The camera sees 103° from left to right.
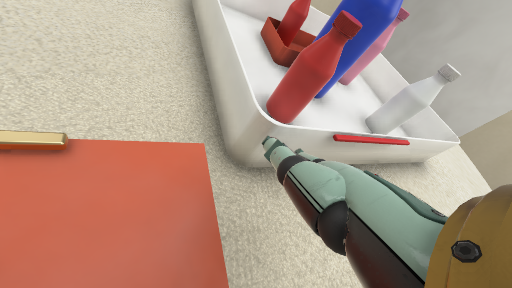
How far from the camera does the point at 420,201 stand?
64mm

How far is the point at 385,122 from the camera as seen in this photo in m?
0.465

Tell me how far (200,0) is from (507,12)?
8.985 feet

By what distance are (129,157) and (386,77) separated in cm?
71.9

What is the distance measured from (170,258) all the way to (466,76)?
282.2cm

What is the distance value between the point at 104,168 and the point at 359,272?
0.510 ft

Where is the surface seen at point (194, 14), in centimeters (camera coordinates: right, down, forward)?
(-13.1, -27.7, 44.1)

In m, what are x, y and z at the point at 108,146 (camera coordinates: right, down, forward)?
(-0.106, 0.002, 0.148)

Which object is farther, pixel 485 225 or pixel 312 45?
pixel 312 45

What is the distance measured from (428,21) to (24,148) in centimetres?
317.1

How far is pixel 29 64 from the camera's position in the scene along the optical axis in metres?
0.218

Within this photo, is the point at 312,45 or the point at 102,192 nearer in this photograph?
the point at 102,192

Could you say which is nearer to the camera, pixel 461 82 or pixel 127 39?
pixel 127 39

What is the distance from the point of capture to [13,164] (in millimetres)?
119

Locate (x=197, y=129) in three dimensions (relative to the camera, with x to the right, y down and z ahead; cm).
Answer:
(-7.6, -1.9, 26.9)

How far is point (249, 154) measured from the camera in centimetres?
24.3

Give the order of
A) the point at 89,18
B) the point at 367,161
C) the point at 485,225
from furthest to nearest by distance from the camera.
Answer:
the point at 367,161, the point at 89,18, the point at 485,225

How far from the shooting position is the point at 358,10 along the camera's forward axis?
0.330 meters

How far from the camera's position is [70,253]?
10.9 centimetres

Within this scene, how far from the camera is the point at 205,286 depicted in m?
0.127

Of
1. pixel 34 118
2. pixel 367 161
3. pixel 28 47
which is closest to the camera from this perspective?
pixel 34 118

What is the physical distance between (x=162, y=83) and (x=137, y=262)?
0.774 ft

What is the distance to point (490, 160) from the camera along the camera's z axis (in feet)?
4.254
